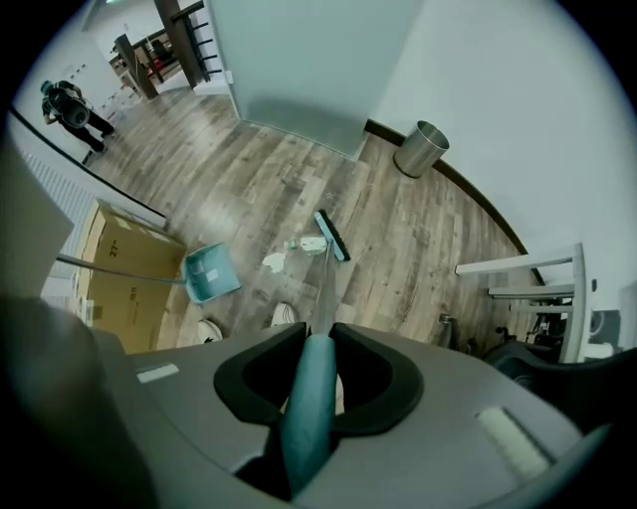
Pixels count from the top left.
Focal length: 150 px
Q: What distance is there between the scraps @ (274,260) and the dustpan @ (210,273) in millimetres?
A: 324
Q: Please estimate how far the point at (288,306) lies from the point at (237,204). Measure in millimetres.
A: 567
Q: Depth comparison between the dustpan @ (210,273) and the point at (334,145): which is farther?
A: point at (334,145)
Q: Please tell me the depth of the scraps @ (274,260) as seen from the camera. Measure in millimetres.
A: 664
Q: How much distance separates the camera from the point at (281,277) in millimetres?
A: 655
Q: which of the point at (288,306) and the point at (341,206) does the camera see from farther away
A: point at (341,206)
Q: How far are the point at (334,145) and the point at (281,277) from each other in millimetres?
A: 807
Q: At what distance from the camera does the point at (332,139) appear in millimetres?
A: 747
